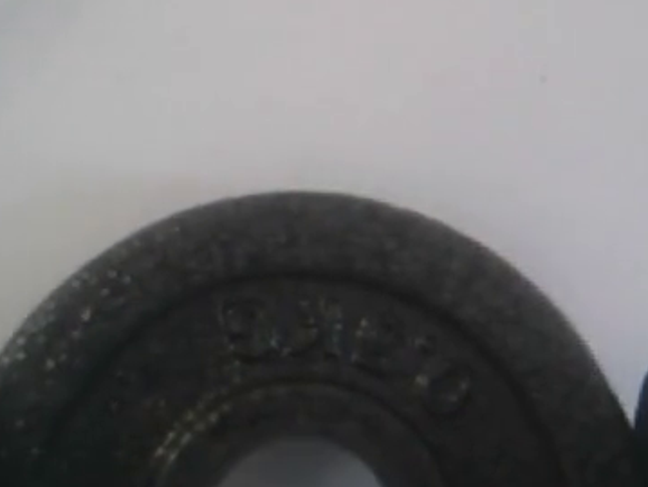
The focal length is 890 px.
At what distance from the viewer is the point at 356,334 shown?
0.103 metres

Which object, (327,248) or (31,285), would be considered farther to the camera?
(31,285)

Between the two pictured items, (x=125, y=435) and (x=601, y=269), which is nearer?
(x=125, y=435)

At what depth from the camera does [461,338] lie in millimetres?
105

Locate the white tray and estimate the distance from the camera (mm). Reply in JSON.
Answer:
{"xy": [462, 44], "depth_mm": 154}

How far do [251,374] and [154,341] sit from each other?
1.2 centimetres

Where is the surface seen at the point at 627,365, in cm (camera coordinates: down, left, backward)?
(2.1, -5.2, -15.4)

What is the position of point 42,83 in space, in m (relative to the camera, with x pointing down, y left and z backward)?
(-0.027, 0.048, -0.151)

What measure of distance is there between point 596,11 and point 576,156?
26 mm

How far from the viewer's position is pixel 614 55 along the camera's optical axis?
0.510 feet

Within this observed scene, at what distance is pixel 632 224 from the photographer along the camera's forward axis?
0.508ft

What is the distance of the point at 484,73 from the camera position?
6.08 inches

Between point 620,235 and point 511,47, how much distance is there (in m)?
0.038

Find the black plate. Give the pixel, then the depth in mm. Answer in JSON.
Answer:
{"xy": [296, 280], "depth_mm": 103}

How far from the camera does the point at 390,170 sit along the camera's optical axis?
0.502 feet

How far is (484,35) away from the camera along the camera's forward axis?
155 mm

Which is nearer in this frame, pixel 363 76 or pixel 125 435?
pixel 125 435

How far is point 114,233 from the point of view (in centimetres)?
15.1
